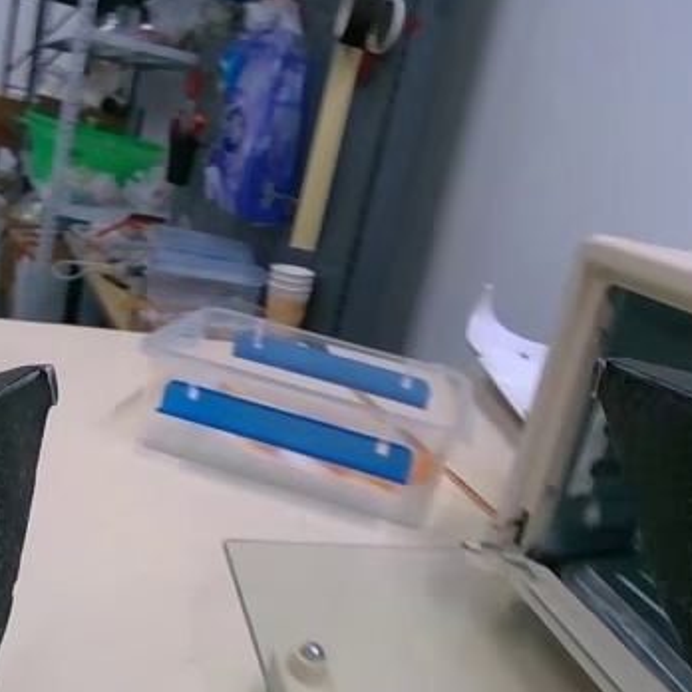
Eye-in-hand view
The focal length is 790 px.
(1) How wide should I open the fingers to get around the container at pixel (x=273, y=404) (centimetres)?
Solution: I'd estimate 18.0 centimetres.
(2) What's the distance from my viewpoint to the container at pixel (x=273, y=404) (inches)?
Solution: Estimated at 18.4 inches.
